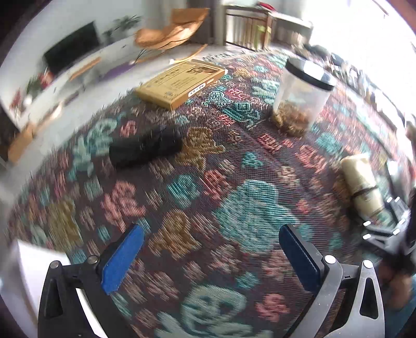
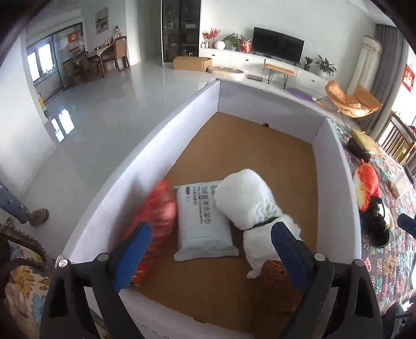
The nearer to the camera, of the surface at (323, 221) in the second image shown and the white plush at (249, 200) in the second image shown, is the white plush at (249, 200) in the second image shown.
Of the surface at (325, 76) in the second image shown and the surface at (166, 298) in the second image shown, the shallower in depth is the surface at (166, 298) in the second image shown.
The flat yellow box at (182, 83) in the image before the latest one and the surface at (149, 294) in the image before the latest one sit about 0.368 meters from each other.
